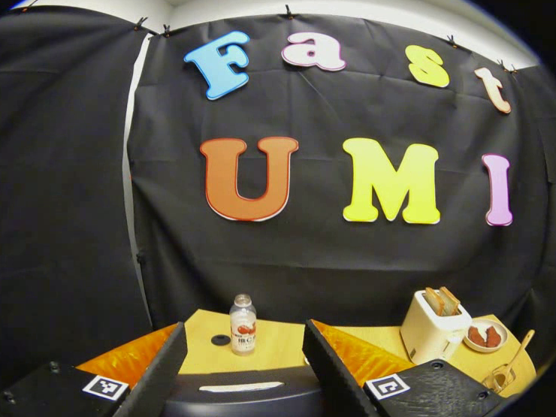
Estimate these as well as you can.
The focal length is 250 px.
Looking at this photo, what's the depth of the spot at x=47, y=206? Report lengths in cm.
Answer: 45.3 cm
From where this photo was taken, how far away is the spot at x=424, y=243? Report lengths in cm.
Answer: 66.4 cm
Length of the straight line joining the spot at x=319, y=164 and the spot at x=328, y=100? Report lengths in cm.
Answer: 24.8 cm
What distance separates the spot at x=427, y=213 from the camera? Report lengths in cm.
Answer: 66.0 cm
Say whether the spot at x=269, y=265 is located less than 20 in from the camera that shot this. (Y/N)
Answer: N
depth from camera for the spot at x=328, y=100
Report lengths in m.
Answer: 0.683 m
